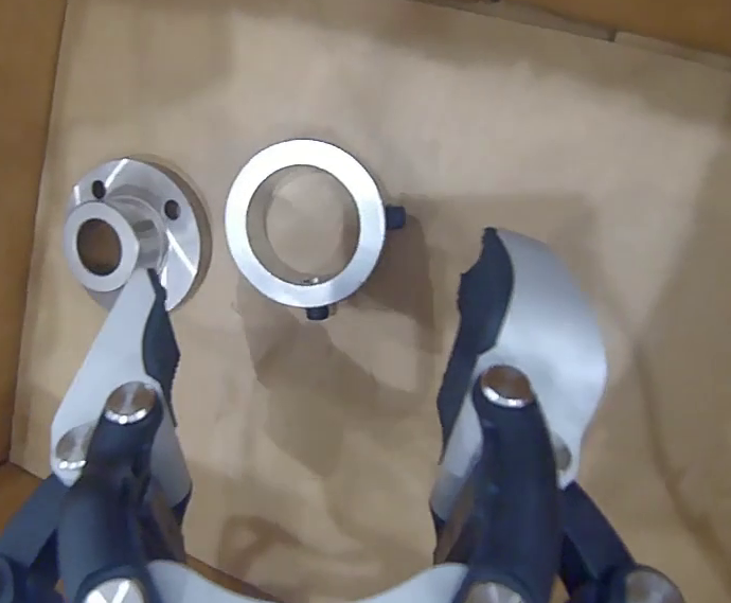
Prompt: distance camera pixel (x=31, y=336)
Response: 19.9 cm.

Prompt: Camera distance of the flange located at (x=175, y=251)?
Response: 16.7 cm.

Prompt: Note to self: check how much farther pixel (x=130, y=17) is from the camera than pixel (x=699, y=49).
Response: 3.1 cm.

